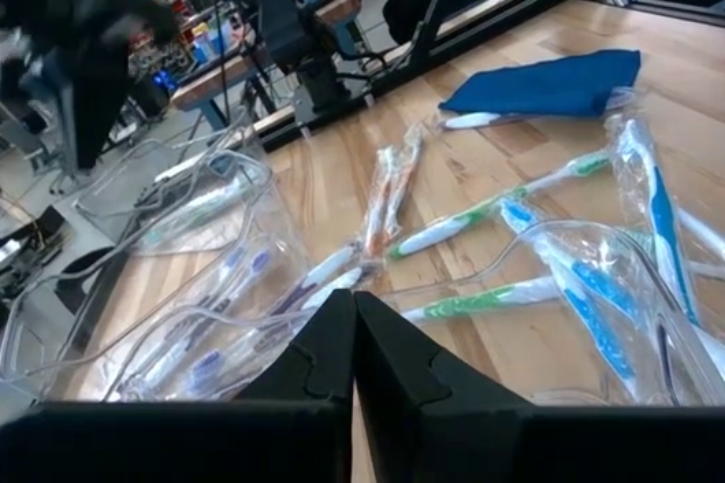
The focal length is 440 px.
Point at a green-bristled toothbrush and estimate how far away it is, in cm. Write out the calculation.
Pixel: (583, 166)
Endpoints: (388, 254), (608, 155)
Apparent size = √((608 − 388)² + (254 − 155)²) = 241 px
Real size ≈ 19.0 cm
Depth = focal length × real size / apparent size = 440 × 19.0 / 241 = 34.7 cm
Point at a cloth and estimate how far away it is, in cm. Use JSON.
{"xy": [562, 86], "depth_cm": 45.3}
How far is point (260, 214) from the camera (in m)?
0.559
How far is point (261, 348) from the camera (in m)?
0.359
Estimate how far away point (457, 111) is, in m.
0.525
